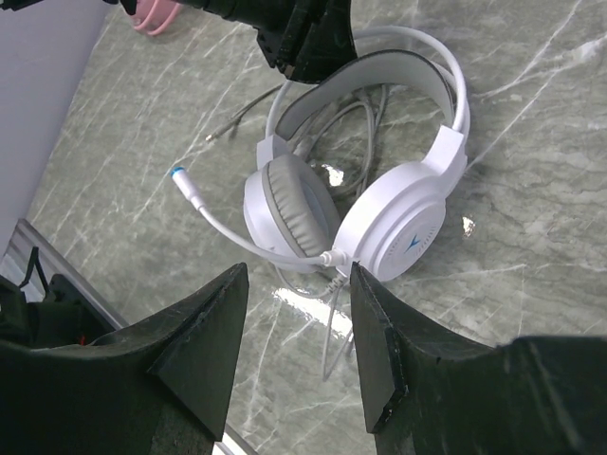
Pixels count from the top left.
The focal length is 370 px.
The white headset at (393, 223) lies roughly 11.3 cm from the fingertips.
